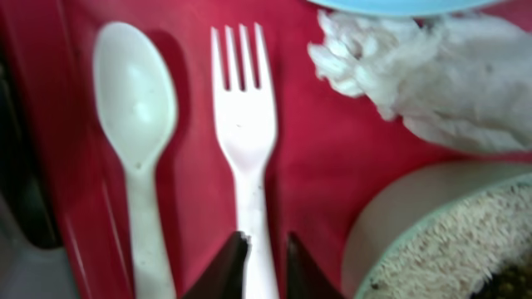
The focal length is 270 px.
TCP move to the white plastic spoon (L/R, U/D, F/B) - Left 5.1 centimetres / up 4.9 centimetres / forward 3.5 centimetres.
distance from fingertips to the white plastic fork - 5.5 centimetres.
